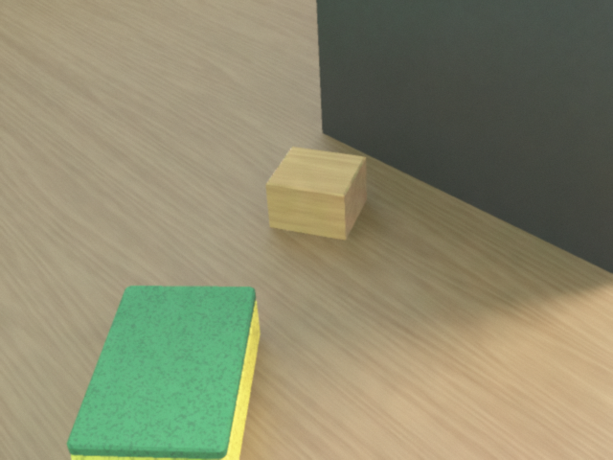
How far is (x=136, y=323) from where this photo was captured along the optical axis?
0.352m

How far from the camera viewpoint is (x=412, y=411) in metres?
0.342

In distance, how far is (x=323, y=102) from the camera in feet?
1.692

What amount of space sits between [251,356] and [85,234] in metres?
0.148

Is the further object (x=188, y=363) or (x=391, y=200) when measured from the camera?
(x=391, y=200)

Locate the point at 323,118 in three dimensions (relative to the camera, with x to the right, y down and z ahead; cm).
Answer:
(1.1, -7.1, 52.3)

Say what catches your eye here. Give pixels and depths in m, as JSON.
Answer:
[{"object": "block", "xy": [317, 193], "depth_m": 0.425}]

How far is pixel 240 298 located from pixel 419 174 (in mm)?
163

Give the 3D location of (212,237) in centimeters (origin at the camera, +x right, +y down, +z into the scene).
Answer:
(-5.1, 0.4, 44.7)

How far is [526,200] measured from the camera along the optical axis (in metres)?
0.426

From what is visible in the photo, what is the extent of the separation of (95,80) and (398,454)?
39.7cm

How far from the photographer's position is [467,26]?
404mm

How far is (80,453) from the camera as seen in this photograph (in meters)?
0.302

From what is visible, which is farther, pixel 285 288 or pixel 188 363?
pixel 285 288

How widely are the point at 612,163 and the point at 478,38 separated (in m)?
0.088

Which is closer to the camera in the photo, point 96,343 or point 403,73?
point 96,343

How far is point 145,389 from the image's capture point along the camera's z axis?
12.64 inches

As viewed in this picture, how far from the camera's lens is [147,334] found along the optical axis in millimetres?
346
